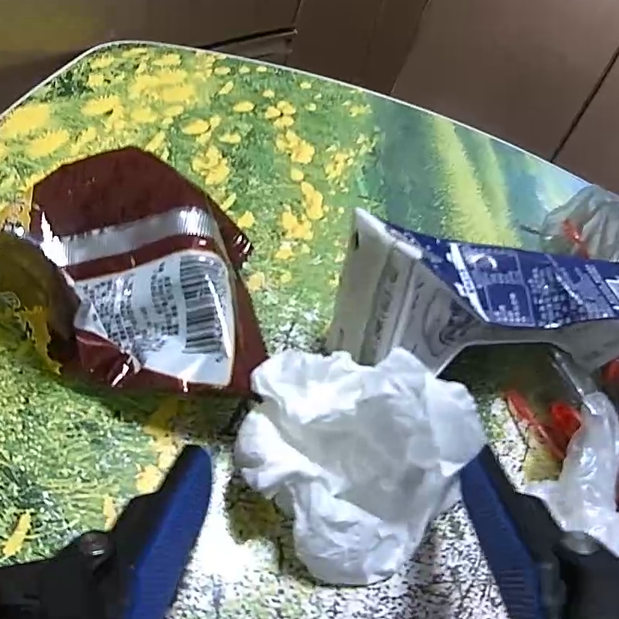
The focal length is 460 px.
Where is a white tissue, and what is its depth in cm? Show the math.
Location: (358, 452)
Endpoints: (290, 514), (418, 361)
Size in the image = sqrt((418 - 290)^2 + (514 - 361)^2) = 199 px
Physical size ≈ 4.6 cm
Distance from the camera = focal length * physical size / size in the image = 460 * 4.6 / 199 = 10.6 cm
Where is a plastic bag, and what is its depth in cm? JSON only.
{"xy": [596, 222], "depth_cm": 18.3}
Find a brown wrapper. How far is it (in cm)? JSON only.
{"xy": [129, 260], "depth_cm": 13.3}
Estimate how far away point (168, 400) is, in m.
0.14
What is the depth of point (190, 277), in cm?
12.8
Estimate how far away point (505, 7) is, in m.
0.81
